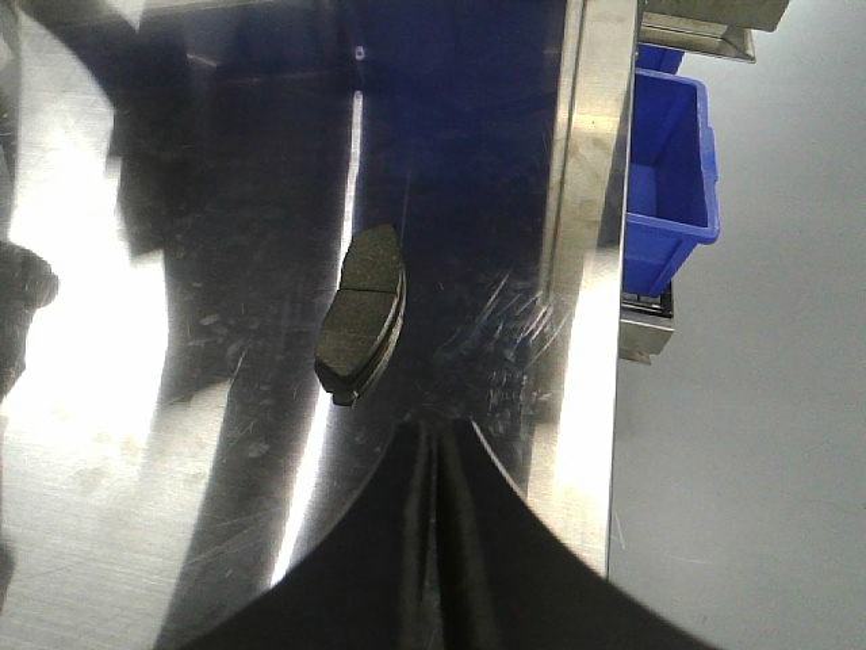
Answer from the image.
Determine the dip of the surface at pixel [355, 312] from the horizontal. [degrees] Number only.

1

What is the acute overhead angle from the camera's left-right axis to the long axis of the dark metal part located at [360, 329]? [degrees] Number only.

79

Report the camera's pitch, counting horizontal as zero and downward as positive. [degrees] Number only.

56

